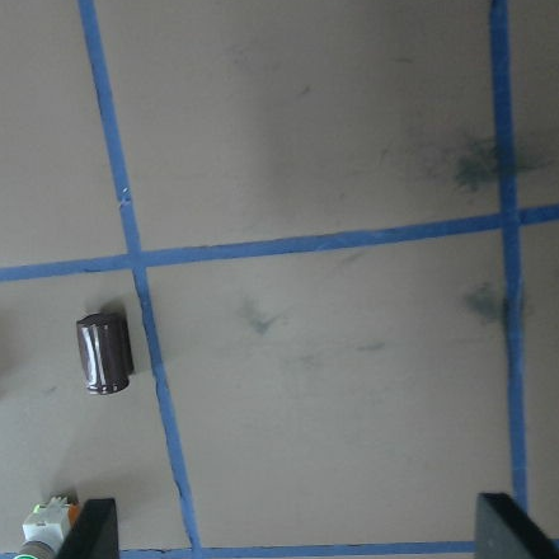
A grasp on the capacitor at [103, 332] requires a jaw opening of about 3.3 cm.
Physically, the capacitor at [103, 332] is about 5.6 cm in length.
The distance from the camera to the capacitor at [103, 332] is 39.3 cm.
